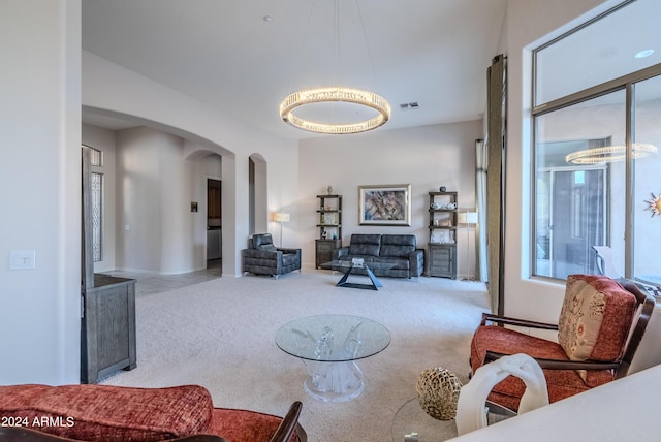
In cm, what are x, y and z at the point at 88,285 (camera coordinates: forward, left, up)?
(239, 185, -49)

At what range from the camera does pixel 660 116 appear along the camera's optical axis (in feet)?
8.49

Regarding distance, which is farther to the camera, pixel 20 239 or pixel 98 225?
pixel 98 225

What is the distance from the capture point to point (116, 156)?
305 inches

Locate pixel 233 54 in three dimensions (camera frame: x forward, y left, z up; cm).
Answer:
(420, 130, 224)

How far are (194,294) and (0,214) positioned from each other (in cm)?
372

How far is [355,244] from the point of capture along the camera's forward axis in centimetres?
760

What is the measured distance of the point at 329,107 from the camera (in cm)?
606

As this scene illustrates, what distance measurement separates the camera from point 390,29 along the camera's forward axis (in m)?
3.62

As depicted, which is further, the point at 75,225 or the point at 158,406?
the point at 75,225

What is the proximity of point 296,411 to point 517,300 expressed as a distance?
2567 mm

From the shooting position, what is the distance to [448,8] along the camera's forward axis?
3.26 meters

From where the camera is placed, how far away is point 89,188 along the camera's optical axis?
229cm

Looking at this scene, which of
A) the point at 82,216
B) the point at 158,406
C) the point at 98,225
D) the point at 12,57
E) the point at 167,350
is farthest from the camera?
the point at 98,225

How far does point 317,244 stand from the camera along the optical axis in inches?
316

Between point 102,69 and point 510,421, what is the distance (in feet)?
18.5

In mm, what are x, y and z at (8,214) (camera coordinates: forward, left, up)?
(1843, 1899, 40)

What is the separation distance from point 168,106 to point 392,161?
4880 mm

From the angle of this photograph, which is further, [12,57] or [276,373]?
[276,373]

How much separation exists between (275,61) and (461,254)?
17.7 feet

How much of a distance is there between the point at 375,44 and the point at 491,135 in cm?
183

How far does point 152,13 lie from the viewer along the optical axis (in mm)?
3363

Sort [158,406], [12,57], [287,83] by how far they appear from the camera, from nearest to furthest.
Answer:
1. [158,406]
2. [12,57]
3. [287,83]
